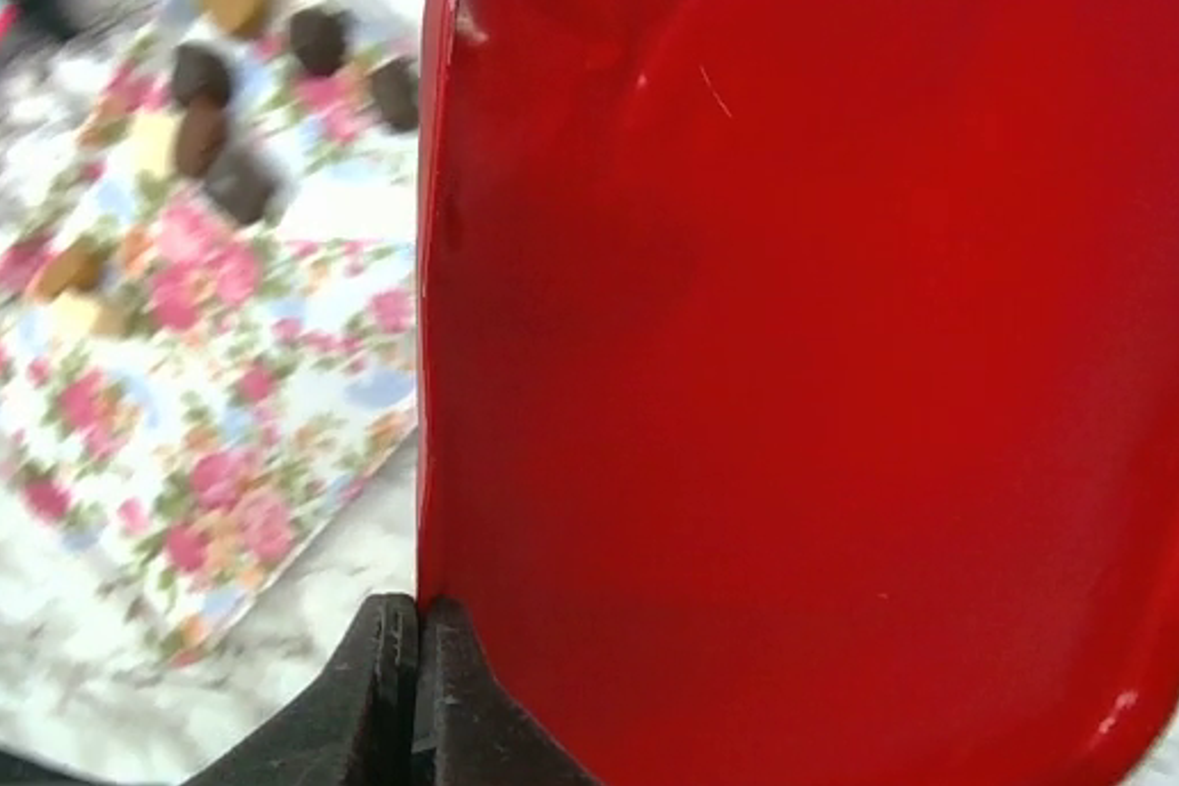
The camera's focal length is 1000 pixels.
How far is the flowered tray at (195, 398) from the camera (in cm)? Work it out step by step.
Real size ≈ 30.3 cm
Edge pixels: (77, 556), (401, 25)
Size in pixels = √((401 - 77)² + (556 - 25)²) = 622 px
Distance = focal length × real size / size in pixels = 1000 × 30.3 / 622 = 48.7 cm
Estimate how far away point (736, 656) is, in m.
0.19
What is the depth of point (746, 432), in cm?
17.5
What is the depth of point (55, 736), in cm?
55.4
